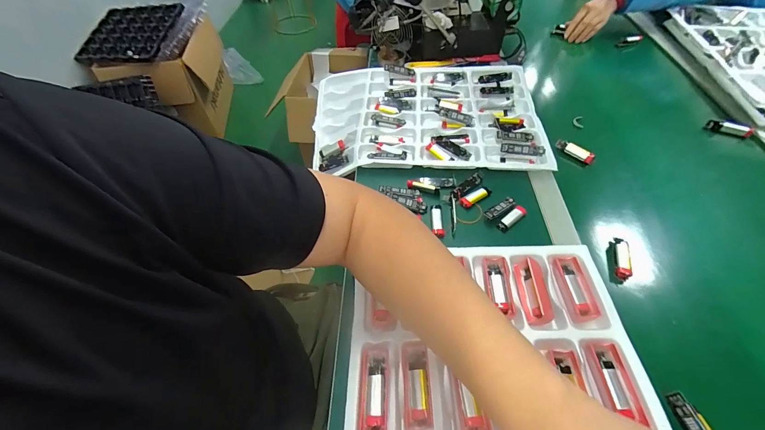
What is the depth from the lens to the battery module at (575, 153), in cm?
58.9
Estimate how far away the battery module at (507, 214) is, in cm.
49.7
